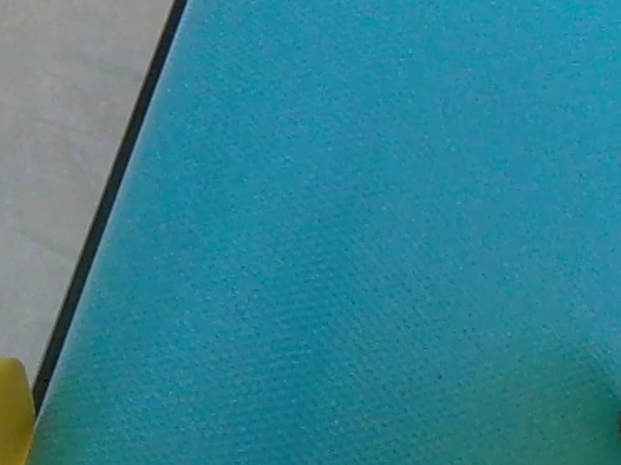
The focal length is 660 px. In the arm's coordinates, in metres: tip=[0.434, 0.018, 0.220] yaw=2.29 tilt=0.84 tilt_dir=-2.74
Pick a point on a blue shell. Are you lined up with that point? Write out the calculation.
Blue shell: at (469, 164)
Spot straight below the gripper: (330, 396)
Error right in the picture ≈ 0.023 m
Error up in the picture ≈ 0.036 m
Picture right, in the arm's axes = (cos(yaw), sin(yaw)) = (cos(2.29), sin(2.29)) = (-0.659, 0.752)
Picture up, in the arm's axes = (-sin(yaw), cos(yaw)) = (-0.752, -0.659)
Move = error right · picture right + error up · picture up = 0.023 · (-0.659, 0.752) + 0.036 · (-0.752, -0.659) = (-0.042, -0.006) m
Target = tip + move = (0.434, 0.018) + (-0.042, -0.006) = (0.392, 0.012) m
Length of the move = √((-0.042)² + (-0.006)²) = 0.042 m
Lined up (within 0.02 m)? 0.042 ≥ 0.02, so no
